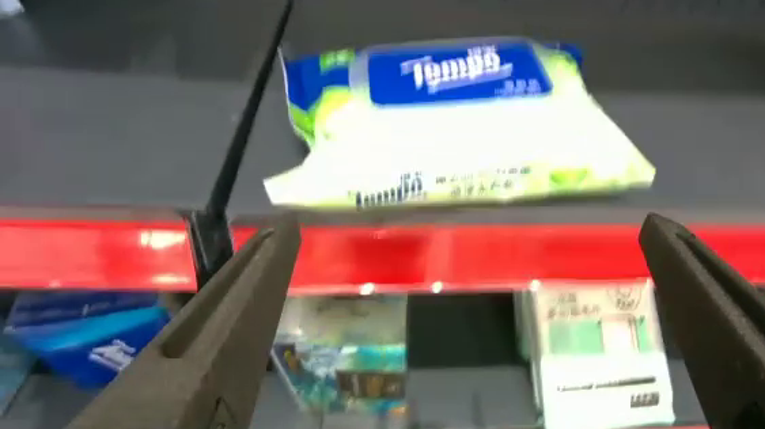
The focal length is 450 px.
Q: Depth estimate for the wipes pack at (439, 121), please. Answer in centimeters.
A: Looks like 23.2cm.
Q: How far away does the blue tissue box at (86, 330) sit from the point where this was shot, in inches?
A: The camera is 19.4in from the blue tissue box at (86, 330).
